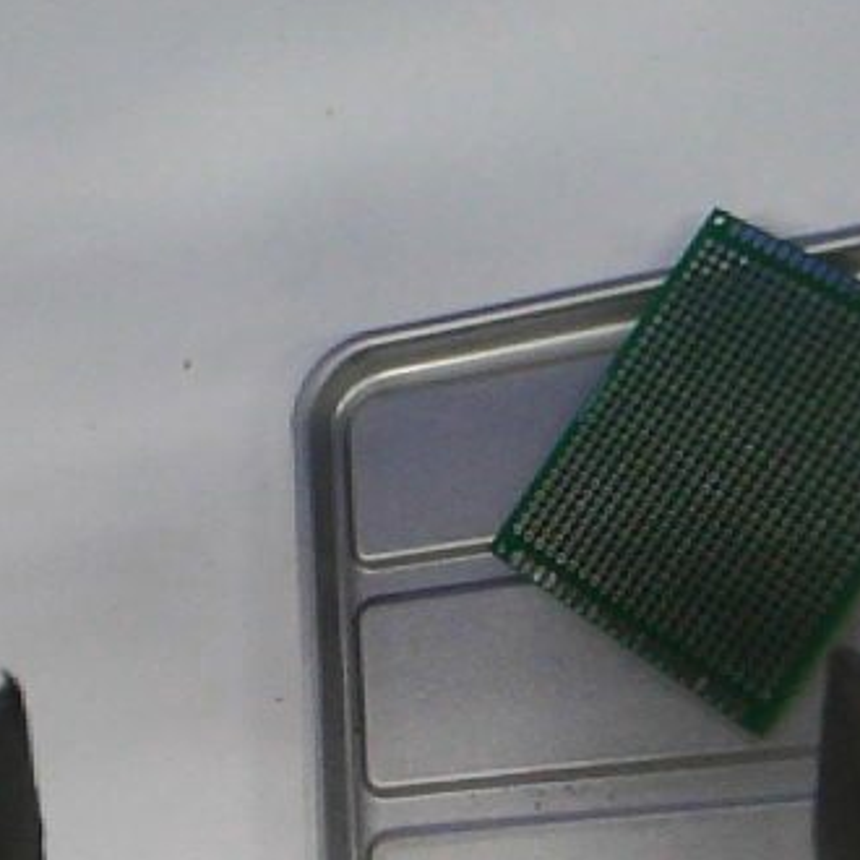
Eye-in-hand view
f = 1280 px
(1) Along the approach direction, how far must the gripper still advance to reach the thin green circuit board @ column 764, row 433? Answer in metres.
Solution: 0.129
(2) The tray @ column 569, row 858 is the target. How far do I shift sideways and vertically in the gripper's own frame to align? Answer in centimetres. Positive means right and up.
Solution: 2.6, -8.4
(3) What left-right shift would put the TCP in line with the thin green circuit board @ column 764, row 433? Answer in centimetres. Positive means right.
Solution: 6.5
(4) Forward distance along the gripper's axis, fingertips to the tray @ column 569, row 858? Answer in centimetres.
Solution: 9.1
